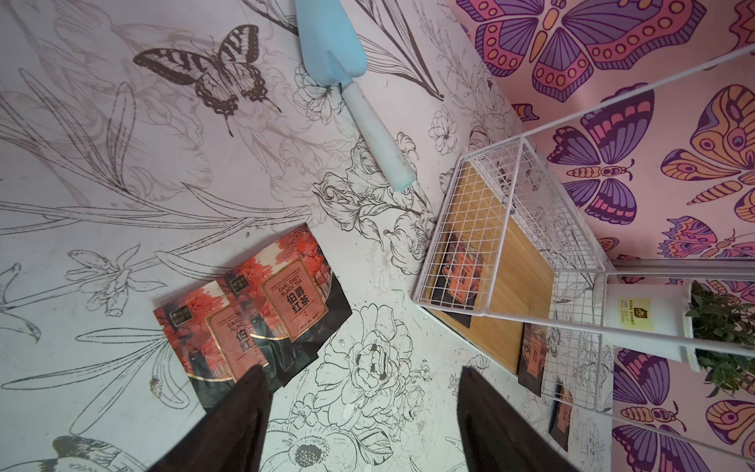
The gap between the jaw tips and the light blue trowel at pixel column 334, row 54 is about 255 millimeters.
